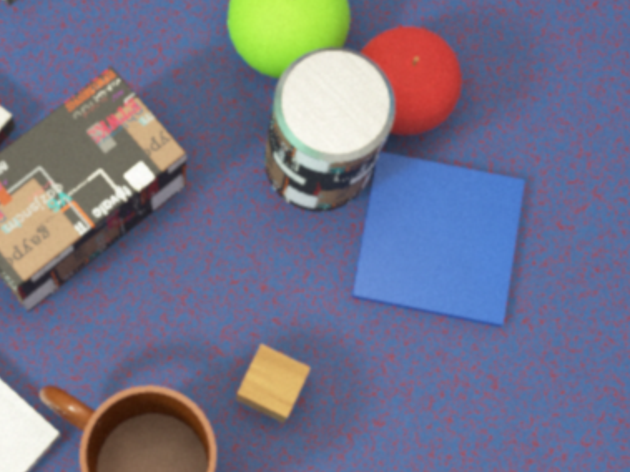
Report the depth value at the can @ (x=328, y=128).
Answer:
It's 82.7 centimeters away.
Report the depth value at the mug @ (x=142, y=454).
Answer:
It's 89.7 centimeters away.
Report the depth value at pixel (x=110, y=135).
Answer:
It's 86.4 centimeters away.
Report the depth value at pixel (x=110, y=190).
Answer:
It's 85.7 centimeters away.
Report the depth value at pixel (x=318, y=417).
Answer:
It's 91.4 centimeters away.
Report the depth value at pixel (x=301, y=95).
Answer:
It's 83.0 centimeters away.
